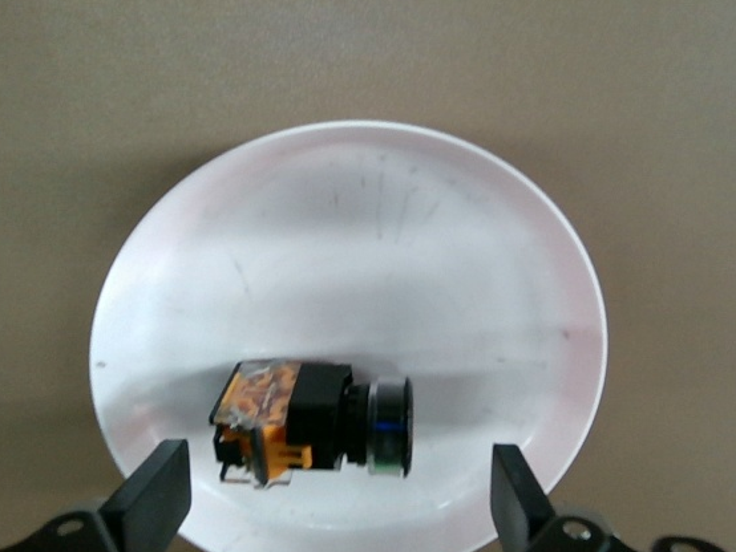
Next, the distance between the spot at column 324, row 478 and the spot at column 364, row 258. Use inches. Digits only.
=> 3.8
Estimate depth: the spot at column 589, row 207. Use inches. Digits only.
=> 7.6
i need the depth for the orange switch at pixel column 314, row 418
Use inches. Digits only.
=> 6.7
